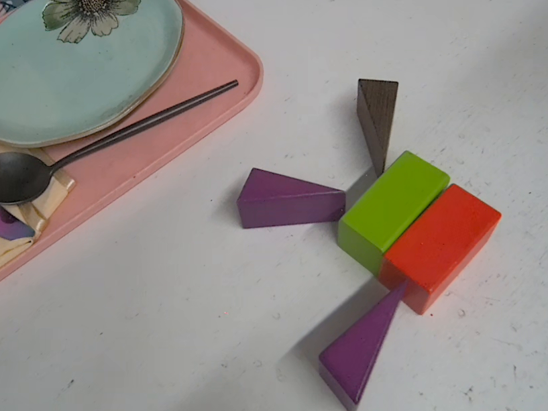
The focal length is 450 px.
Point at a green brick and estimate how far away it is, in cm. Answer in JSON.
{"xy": [409, 186], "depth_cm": 25.2}
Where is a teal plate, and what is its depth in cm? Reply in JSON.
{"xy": [78, 55], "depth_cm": 40.4}
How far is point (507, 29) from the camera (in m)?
0.344
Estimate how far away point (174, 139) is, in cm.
34.1
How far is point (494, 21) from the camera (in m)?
0.351
